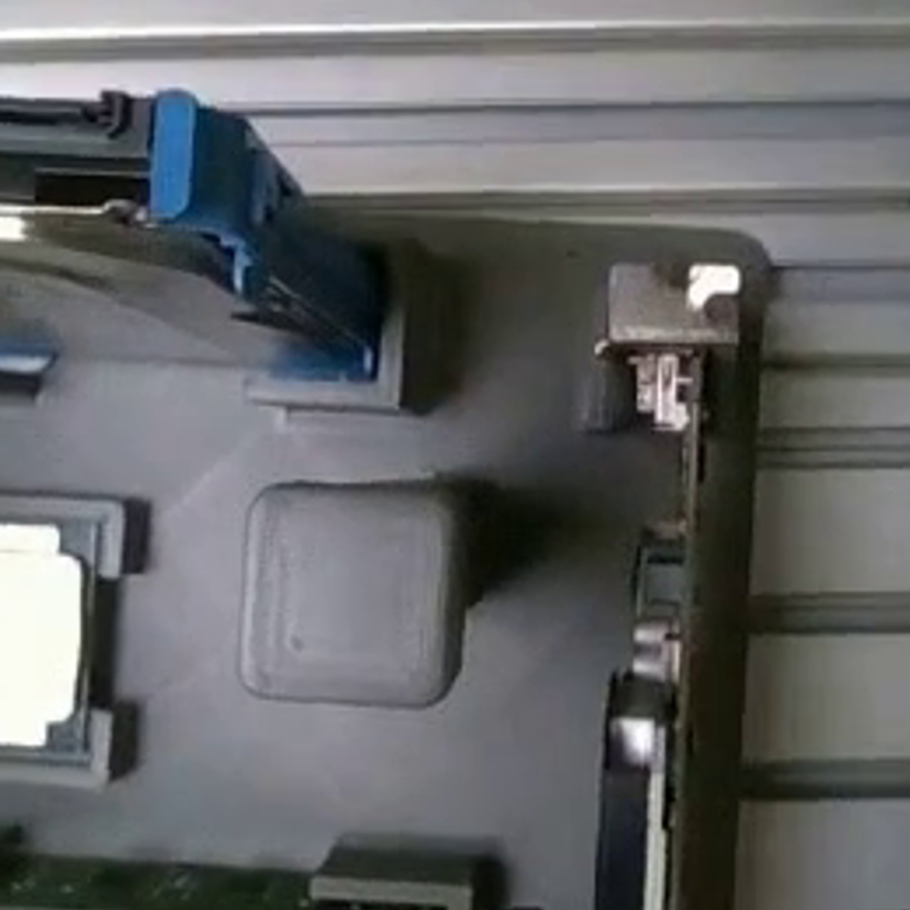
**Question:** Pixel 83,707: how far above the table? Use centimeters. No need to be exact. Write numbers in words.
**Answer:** two centimetres

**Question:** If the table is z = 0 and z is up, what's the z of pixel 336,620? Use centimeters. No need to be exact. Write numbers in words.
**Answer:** fifteen centimetres

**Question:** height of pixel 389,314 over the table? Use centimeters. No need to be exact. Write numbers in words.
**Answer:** four centimetres

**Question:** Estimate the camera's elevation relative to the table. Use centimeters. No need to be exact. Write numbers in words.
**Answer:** thirty-three centimetres

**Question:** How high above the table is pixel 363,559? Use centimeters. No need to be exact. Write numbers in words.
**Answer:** fifteen centimetres

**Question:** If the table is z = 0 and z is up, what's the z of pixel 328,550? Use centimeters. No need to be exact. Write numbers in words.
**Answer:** fifteen centimetres

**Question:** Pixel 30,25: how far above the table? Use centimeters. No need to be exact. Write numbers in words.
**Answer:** zero centimetres

